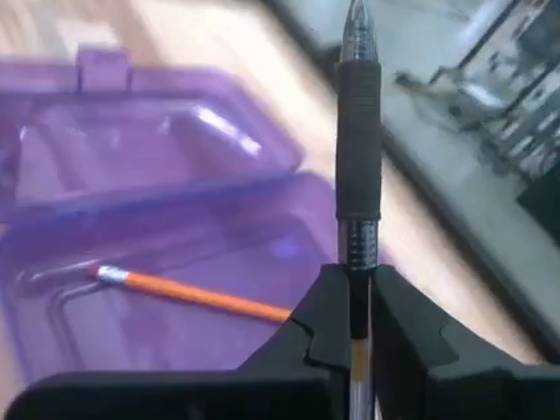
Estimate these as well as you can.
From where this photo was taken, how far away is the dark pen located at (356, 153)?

Depth: 0.102 meters.

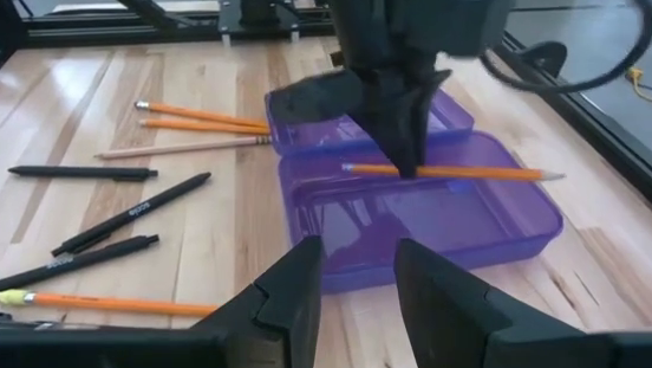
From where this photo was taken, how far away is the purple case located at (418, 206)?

Depth: 0.361 meters.

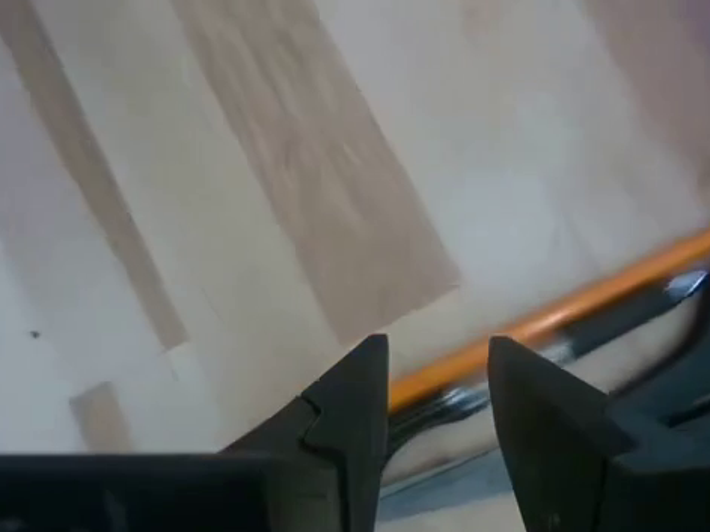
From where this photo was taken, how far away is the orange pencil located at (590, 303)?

Depth: 0.155 meters.

